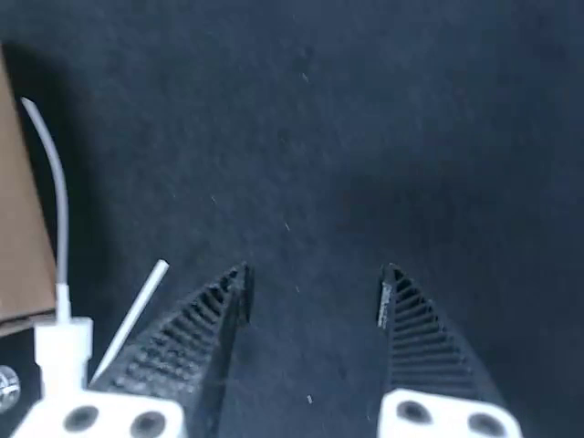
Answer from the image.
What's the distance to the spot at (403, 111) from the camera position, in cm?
20.1
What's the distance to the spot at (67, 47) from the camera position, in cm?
21.4
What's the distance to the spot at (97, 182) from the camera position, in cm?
20.5
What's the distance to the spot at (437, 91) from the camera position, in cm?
20.1
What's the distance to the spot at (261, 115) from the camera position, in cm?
20.5
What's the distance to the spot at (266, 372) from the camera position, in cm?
19.4
